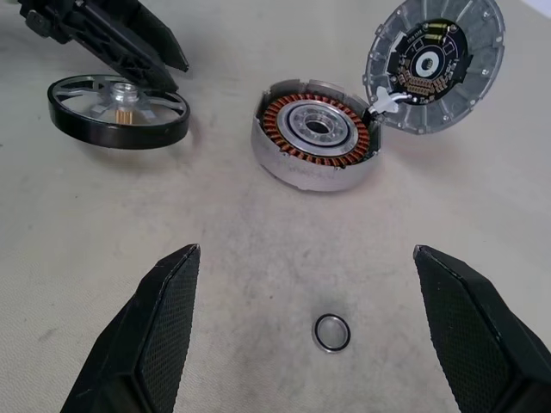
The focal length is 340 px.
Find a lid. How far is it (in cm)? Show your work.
Location: (435, 58)
Edge pixels: (367, 67), (499, 67)
Size in pixels = 499 − 367 = 132 px
Physical size ≈ 8.4 cm
Distance from the camera = focal length × physical size / size in pixels = 340 × 8.4 / 132 = 21.6 cm
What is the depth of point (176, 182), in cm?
21.3
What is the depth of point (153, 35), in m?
0.258
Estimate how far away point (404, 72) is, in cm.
22.7
